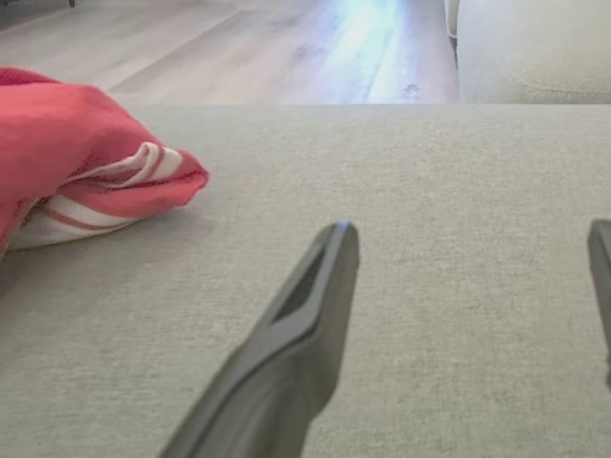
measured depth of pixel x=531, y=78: 66.0 centimetres.
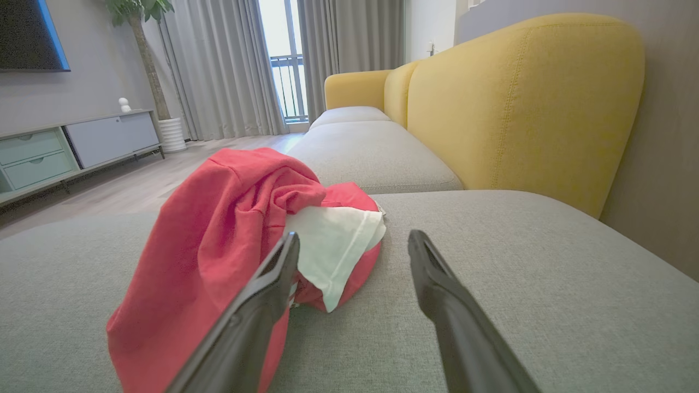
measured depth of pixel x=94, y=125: 199.8 centimetres.
